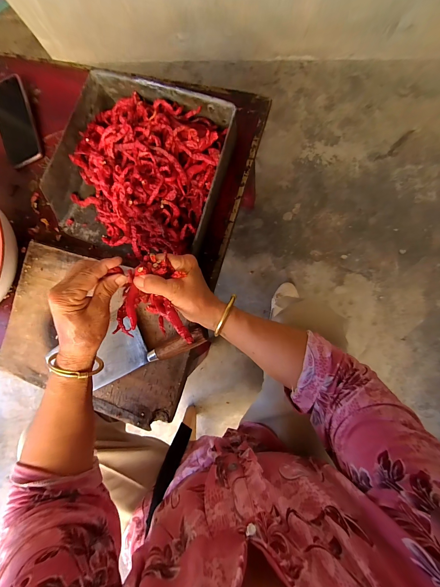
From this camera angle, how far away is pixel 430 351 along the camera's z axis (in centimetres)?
70.4

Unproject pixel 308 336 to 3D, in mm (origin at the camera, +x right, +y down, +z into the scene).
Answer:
(116, 56, 313)

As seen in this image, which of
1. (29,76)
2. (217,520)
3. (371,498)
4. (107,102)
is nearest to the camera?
(371,498)

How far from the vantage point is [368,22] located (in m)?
0.669

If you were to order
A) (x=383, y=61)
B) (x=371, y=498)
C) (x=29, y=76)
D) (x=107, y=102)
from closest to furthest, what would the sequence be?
(x=371, y=498)
(x=107, y=102)
(x=29, y=76)
(x=383, y=61)

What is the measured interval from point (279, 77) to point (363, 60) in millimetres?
258

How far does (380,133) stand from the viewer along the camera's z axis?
0.767m

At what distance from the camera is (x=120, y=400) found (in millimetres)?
398

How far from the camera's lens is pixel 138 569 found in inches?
8.16

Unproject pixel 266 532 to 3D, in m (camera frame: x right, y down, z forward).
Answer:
(0.042, 0.215, 0.216)

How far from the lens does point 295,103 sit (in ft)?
2.611

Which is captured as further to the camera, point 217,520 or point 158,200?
point 158,200

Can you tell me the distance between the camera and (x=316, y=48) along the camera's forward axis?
755mm

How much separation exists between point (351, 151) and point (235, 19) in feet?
1.748

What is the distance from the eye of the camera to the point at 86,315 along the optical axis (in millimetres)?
263

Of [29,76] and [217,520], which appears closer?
[217,520]

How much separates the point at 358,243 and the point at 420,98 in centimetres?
50.8

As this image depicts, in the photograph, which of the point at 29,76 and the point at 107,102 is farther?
the point at 29,76

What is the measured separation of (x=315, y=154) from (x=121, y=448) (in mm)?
959

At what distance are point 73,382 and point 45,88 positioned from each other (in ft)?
1.901

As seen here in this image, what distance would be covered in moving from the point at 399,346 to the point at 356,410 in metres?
0.616

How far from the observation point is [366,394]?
0.867ft

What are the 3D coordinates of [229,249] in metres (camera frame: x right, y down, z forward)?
(0.034, -0.151, 0.828)
